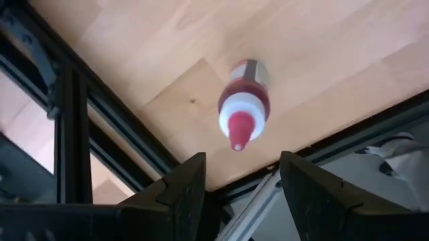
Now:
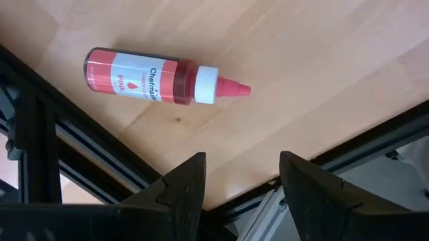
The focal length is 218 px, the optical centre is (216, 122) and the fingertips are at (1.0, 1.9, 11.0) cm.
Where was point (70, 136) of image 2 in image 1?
[99, 112]
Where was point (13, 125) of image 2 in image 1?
[53, 90]
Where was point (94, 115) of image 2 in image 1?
[118, 92]
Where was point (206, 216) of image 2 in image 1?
[207, 196]
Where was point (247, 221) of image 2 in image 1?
[242, 203]
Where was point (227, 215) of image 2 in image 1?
[226, 197]
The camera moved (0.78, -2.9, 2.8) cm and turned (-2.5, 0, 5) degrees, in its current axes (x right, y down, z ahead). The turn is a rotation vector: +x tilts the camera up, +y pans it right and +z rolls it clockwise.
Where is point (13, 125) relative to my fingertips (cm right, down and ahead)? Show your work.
In image 1: (53, 90)
Lens distortion: small
Corrected for the turn = (53, 90) rotated by (2.5, 0, -5) degrees = (49, 95)
Disparity in x = 49 - 13 = 36 px
Pixels from centre = 49 - 216 = -167 px
Depth = (focal length · move right - pixels from centre · move ahead) / disparity = (218 · 0.78 - (-167) · 2.8) / 36 = (170.04 - (-467.6)) / 36 = 637.64 / 36 = 17.7 cm
Right of the camera ≈ -16.8 cm
Down from the camera ≈ 0.2 cm
From the fingertips = (right, down, depth) - fingertips = (-16.8, 0.2, 17.7) - (1.0, 1.9, 11.0) = (-17.8, -1.7, 6.7) cm
Between the fingers? no
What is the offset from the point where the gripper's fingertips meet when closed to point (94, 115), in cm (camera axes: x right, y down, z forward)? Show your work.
In image 1: (118, 92)
Lens distortion: small
Corrected for the turn = (118, 92) rotated by (2.5, 0, -5) degrees = (115, 91)
Disparity in y = 91 - 115 = -24 px
Pixels from centre = 91 - 122 = -31 px
Depth = (focal length · move down - pixels from centre · move ahead) / disparity = (218 · (-2.9) - (-31) · 2.8) / (-24) = (-632.2 - (-86.8)) / (-24) = -545.4 / (-24) = 22.7 cm
Right of the camera = (x - centre x) · depth / focal length = (94 - 216) · 22.7 / 218 = -12.7 cm
Down from the camera = (y - centre y) · depth / focal length = (115 - 122) · 22.7 / 218 = -0.7 cm
From the fingertips = (right, down, depth) - fingertips = (-12.7, -0.7, 22.7) - (1.0, 1.9, 11.0) = (-13.7, -2.6, 11.7) cm
Between the fingers? no
